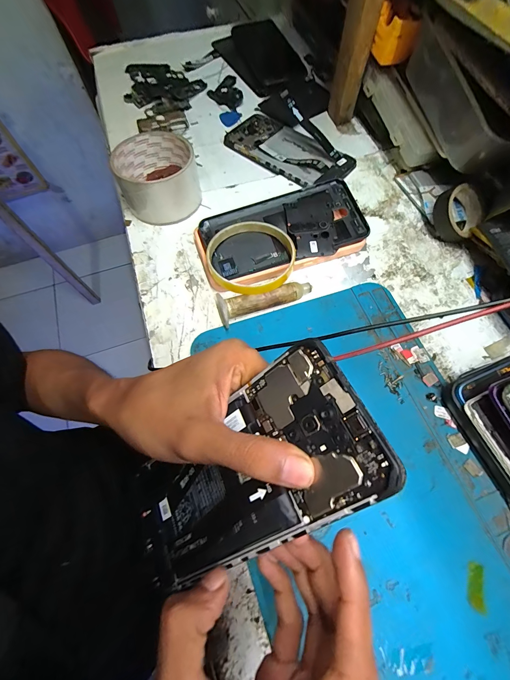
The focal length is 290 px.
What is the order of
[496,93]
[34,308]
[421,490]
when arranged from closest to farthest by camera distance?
[421,490] < [496,93] < [34,308]

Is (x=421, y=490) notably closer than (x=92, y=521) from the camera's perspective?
Yes

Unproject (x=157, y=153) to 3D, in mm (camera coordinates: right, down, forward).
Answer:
(-109, -209, 321)

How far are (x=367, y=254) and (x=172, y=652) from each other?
320 mm

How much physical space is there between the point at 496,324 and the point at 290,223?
0.713 ft

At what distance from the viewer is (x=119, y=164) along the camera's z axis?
0.990ft

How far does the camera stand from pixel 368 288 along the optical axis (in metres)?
0.282

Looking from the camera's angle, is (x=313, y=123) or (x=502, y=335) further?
(x=313, y=123)

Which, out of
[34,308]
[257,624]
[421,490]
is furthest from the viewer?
[34,308]

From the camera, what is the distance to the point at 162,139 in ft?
1.010

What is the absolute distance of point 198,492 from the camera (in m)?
0.159

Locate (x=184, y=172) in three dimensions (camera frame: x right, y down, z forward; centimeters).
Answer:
(-6.8, -16.3, 28.0)

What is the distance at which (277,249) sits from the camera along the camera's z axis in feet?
0.956

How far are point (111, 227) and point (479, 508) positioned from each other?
170.6cm

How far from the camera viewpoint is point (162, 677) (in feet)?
0.373

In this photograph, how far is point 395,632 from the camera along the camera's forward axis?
7.19 inches

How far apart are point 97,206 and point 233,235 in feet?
4.548

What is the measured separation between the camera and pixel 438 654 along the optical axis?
17.9 centimetres

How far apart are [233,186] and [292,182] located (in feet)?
0.229

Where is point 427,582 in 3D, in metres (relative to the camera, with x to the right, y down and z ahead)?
(0.115, 0.162, 0.193)

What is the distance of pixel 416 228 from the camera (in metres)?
0.313

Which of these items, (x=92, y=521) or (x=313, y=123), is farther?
(x=313, y=123)

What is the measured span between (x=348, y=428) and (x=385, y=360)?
0.506 feet
